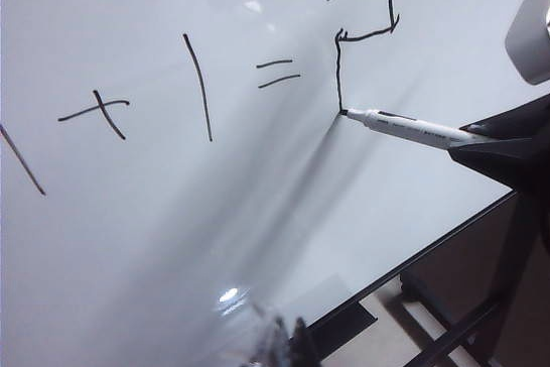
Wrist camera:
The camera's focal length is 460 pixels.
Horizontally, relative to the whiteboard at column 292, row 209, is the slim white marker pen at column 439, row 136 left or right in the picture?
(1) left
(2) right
(2) right
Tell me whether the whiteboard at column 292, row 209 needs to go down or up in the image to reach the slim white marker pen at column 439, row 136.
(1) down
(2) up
(2) up
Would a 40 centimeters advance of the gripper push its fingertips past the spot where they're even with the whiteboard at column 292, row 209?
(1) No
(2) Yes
(2) Yes
